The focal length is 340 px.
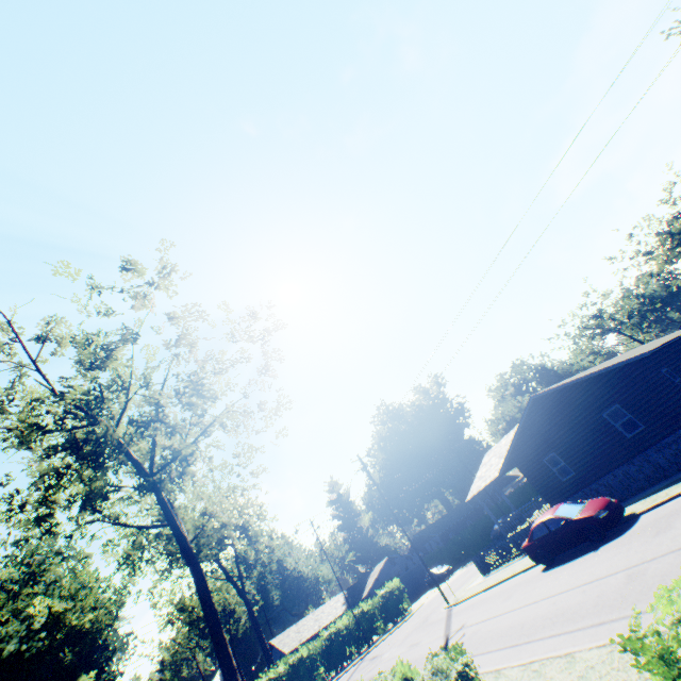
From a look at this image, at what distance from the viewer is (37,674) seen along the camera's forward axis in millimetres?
41062

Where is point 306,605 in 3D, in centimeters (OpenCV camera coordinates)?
(-688, 5448, 6988)

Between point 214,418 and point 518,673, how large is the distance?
1776 centimetres

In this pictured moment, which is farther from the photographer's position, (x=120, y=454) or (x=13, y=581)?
(x=13, y=581)

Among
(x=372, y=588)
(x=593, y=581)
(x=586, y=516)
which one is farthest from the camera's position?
(x=372, y=588)

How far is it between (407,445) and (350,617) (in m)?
43.8

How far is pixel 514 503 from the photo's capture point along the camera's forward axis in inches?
1953

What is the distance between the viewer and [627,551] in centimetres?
1098

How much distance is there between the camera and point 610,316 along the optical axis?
207ft

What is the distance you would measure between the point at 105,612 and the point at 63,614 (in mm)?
5602

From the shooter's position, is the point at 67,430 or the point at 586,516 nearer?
the point at 586,516

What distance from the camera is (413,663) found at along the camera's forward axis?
1606cm

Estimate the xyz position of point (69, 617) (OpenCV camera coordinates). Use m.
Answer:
(-34.75, 35.56, 43.69)

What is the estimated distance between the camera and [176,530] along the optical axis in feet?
55.6

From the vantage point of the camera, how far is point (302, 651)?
30.2 metres

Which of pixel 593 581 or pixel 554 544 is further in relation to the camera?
pixel 554 544

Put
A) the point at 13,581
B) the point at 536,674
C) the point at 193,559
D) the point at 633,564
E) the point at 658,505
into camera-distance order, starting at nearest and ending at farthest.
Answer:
the point at 536,674, the point at 633,564, the point at 658,505, the point at 193,559, the point at 13,581

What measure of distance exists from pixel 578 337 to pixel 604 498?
6516 cm

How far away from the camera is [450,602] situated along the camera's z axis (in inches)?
919

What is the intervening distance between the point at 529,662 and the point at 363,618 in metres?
31.8

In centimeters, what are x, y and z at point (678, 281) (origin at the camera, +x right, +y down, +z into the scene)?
(5587, -977, 5631)

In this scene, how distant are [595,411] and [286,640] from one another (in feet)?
154

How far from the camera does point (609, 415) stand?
90.6 feet
